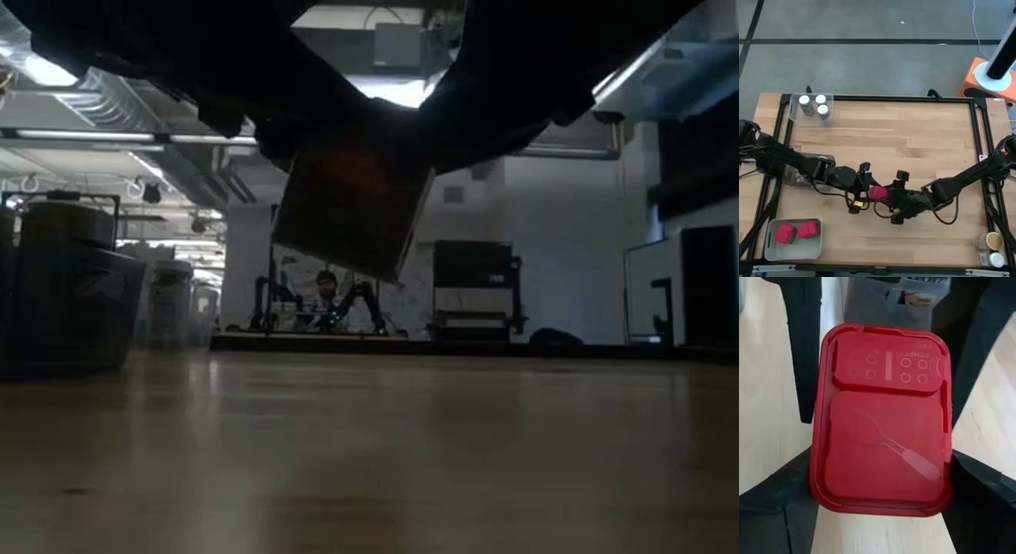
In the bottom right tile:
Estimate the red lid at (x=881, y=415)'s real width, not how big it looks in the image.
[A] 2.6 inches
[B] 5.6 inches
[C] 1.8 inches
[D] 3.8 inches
C
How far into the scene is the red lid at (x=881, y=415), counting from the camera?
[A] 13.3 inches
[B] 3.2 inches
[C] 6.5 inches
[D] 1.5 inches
B
